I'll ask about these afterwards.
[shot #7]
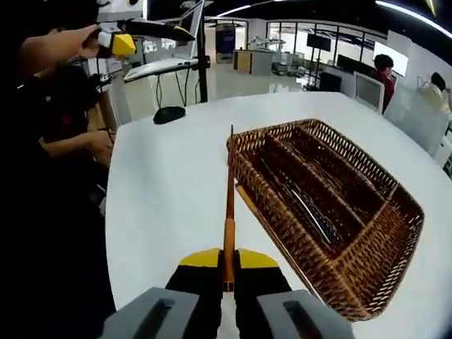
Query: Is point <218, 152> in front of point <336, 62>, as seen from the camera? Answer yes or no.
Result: Yes
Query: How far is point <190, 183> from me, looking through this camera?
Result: 286 mm
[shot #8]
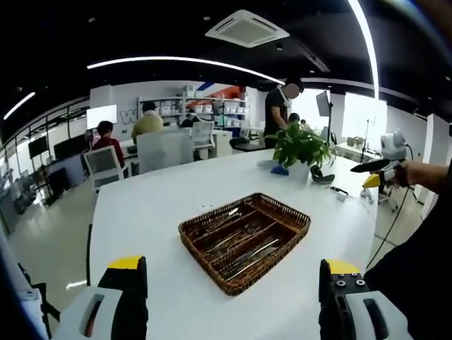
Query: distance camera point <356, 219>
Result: 471 mm
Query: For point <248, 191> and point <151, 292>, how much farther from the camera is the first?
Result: 494 mm
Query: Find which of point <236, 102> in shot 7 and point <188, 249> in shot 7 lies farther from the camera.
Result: Point <236, 102> in shot 7
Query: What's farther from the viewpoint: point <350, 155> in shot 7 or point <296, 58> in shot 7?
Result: Point <296, 58> in shot 7
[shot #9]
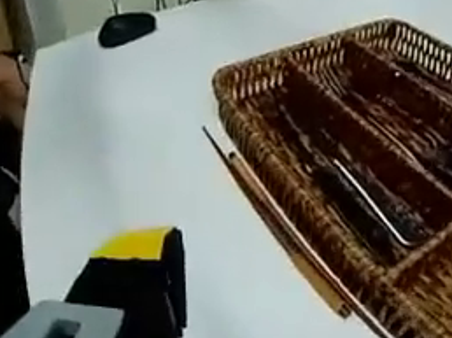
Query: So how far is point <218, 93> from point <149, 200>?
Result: 119 mm
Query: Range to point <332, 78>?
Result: 400 mm
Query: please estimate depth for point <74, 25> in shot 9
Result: 2550 mm
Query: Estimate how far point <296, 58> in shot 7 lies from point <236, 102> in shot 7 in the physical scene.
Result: 5537 mm
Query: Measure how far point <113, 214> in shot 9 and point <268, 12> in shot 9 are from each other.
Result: 419 mm
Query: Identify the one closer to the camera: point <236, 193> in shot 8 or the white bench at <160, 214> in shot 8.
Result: The white bench at <160, 214> in shot 8
